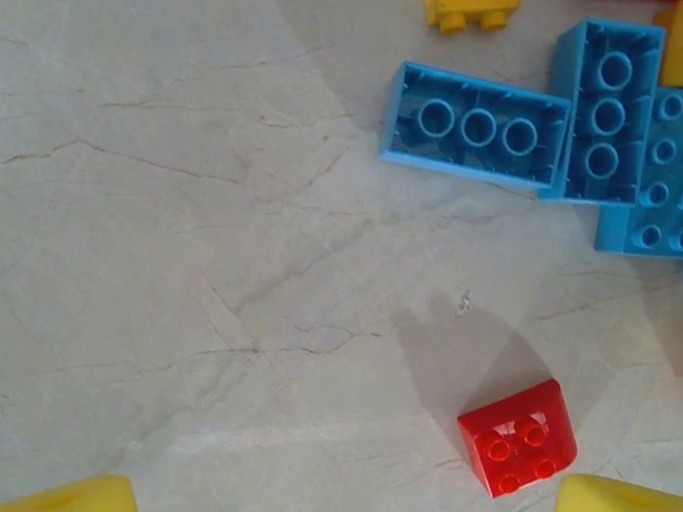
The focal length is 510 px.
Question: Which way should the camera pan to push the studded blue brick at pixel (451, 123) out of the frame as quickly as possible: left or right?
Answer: Left.

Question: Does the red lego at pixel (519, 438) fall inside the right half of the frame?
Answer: Yes.

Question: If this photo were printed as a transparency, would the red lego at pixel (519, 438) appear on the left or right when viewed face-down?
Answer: Left.

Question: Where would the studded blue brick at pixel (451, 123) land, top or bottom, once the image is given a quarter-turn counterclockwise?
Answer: Top.

